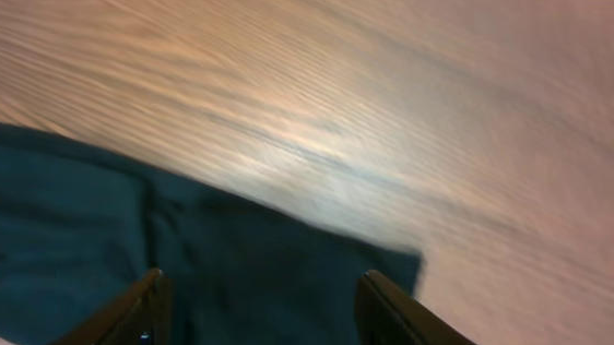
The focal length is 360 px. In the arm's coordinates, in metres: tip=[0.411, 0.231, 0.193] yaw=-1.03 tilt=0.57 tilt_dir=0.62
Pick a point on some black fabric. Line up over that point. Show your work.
Black fabric: pixel (49, 218)
Where the gripper would land: (274, 234)
Error right in the image ≈ -0.196 m
Error up in the image ≈ 0.009 m
Image right, in the arm's axes = (cos(yaw), sin(yaw)) = (cos(-1.03), sin(-1.03)) = (0.515, -0.857)
Image up, in the arm's axes = (-sin(yaw), cos(yaw)) = (0.857, 0.515)
Move = error right × image right + error up × image up = -0.196 × (0.515, -0.857) + 0.009 × (0.857, 0.515) = (-0.093, 0.173) m
Goal = tip + move = (0.411, 0.231) + (-0.093, 0.173) = (0.318, 0.404) m
Distance to move = √((-0.093)² + 0.173²) = 0.196 m
Lined up before moving (within 0.02 m)? 0.196 ≥ 0.02, so no
